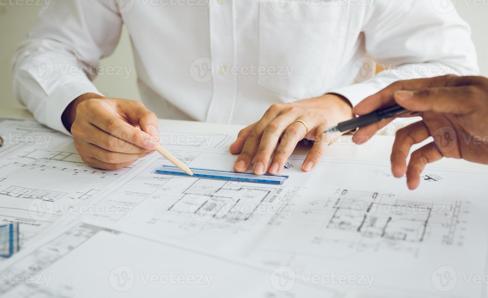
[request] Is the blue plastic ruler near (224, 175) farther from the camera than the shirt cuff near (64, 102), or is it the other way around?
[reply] shirt cuff
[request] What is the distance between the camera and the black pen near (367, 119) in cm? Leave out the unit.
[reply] 63.5
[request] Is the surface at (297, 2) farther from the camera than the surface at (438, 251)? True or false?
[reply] True
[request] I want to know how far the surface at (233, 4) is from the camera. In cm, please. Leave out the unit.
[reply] 97.9
